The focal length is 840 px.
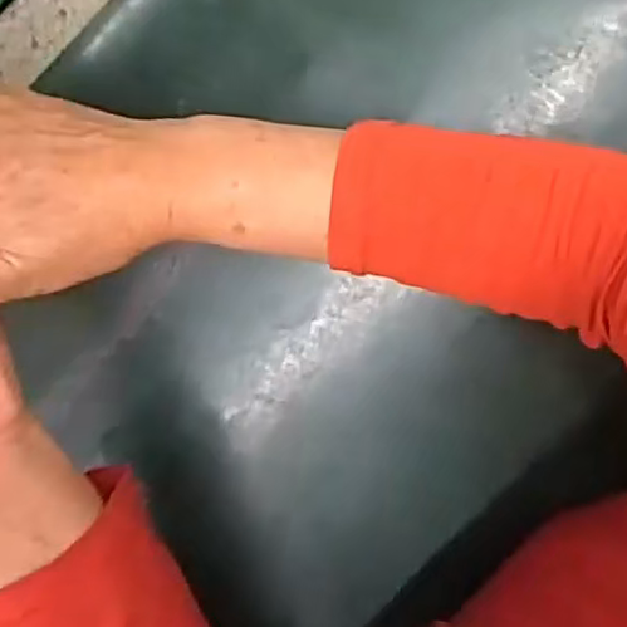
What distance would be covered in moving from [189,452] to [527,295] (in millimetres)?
221

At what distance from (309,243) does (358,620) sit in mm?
218

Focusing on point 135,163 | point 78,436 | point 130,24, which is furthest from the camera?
point 78,436

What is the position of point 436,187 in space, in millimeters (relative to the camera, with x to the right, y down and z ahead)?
(51, -52, 338)

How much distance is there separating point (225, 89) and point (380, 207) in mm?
131

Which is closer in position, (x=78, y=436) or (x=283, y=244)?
(x=283, y=244)

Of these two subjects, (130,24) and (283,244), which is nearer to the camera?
(283,244)

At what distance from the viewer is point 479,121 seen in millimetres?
408

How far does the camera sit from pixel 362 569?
46.1 cm

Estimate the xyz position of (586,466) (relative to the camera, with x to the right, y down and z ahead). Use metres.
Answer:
(0.130, 0.071, 0.399)

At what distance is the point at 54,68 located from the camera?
1.431 ft

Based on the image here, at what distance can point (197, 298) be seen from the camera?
1.516 ft

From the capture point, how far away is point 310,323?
463 mm

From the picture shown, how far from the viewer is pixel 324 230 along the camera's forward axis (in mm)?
345

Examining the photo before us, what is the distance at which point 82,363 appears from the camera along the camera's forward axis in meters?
0.465

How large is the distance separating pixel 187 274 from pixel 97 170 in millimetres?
121

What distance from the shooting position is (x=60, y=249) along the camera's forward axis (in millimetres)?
340

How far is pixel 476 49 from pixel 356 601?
11.44 inches

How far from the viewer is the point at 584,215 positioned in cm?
32.4

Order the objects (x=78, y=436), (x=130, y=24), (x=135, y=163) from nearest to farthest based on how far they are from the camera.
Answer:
1. (x=135, y=163)
2. (x=130, y=24)
3. (x=78, y=436)

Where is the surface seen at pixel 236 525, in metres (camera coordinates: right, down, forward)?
(-0.038, 0.110, 0.482)

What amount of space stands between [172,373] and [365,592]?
0.152 meters
